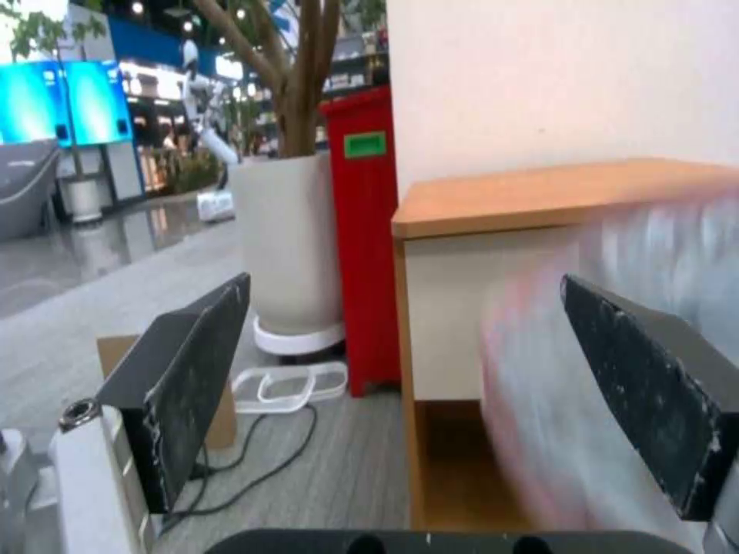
The z-distance from the camera to the point at (653,120) is 63.3 cm.
The z-distance from the camera to the point at (299,455) is 84.6 cm.
The z-distance from the camera to the point at (720,461) is 7.0 cm.
The z-distance from the camera to the point at (429,247) is 38.4 cm.
The z-distance from the camera to the point at (435,168) is 71.2 cm.
The z-distance from the camera to the point at (411,307) is 40.4 cm.
